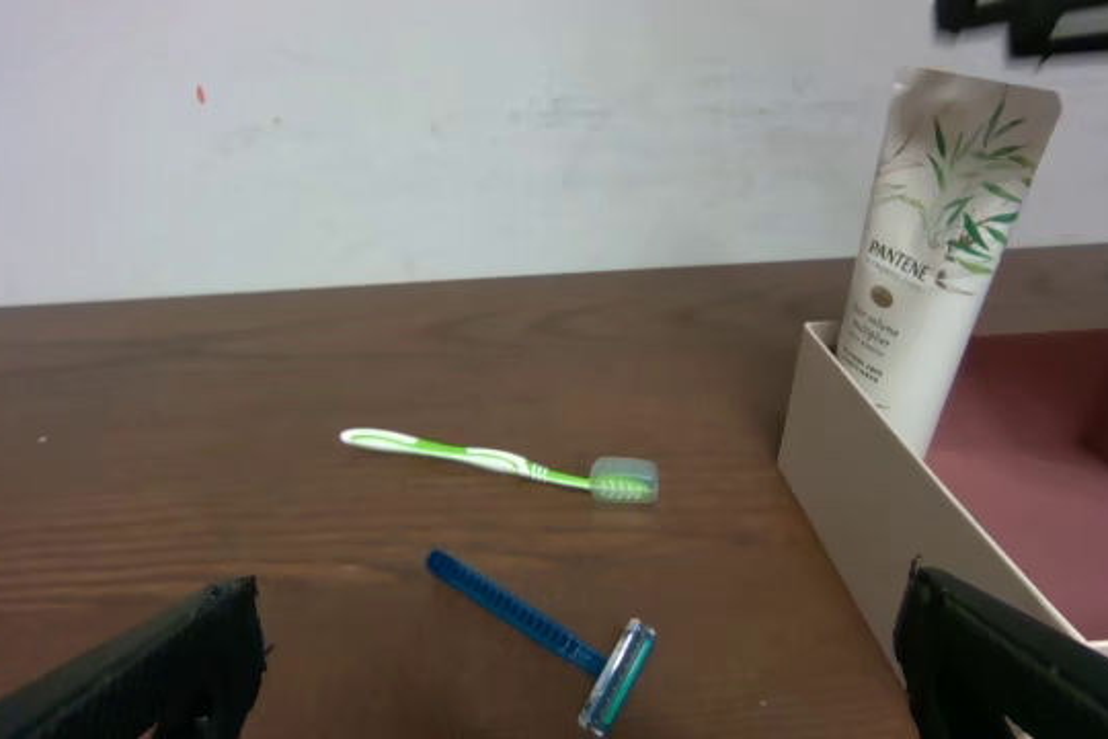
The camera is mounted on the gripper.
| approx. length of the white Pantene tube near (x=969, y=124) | 130 mm |
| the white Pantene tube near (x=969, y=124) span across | 53 mm |
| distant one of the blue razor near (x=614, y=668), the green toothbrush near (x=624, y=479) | The green toothbrush |
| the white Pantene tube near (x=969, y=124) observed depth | 239 mm |
